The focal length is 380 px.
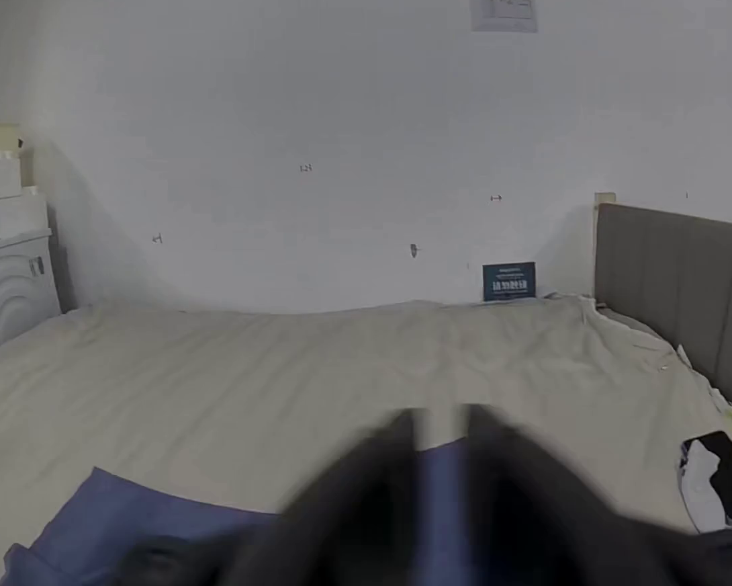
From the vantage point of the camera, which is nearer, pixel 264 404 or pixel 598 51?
pixel 264 404

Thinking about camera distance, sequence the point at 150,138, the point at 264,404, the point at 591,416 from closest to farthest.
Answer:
the point at 591,416
the point at 264,404
the point at 150,138

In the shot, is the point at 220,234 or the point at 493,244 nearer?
the point at 493,244

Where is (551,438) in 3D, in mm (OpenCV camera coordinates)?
(261, 224, 496)

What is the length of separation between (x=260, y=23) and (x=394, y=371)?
1.19 meters

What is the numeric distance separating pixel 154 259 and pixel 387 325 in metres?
0.97

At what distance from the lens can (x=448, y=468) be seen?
487mm

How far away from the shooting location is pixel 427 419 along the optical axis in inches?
24.05

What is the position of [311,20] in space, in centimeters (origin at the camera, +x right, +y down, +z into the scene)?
(-22.5, -87.7, 104.6)

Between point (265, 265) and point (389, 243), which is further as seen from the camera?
point (265, 265)

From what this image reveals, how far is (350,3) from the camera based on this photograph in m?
1.01

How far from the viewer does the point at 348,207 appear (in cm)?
119.9

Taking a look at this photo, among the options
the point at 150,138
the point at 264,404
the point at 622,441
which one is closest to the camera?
the point at 622,441

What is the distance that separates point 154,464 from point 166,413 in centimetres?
15.3

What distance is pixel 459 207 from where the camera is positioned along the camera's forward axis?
114.3cm

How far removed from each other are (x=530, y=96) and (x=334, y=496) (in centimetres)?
124.7

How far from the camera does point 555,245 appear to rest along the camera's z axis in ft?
3.68

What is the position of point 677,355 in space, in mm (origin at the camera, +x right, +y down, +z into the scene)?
(581, 142, 556)

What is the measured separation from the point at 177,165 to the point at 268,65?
0.48 meters

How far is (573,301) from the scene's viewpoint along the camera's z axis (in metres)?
0.99

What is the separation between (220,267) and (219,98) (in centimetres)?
58.7

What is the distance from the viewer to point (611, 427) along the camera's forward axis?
47.4 cm

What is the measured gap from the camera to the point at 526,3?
912 millimetres
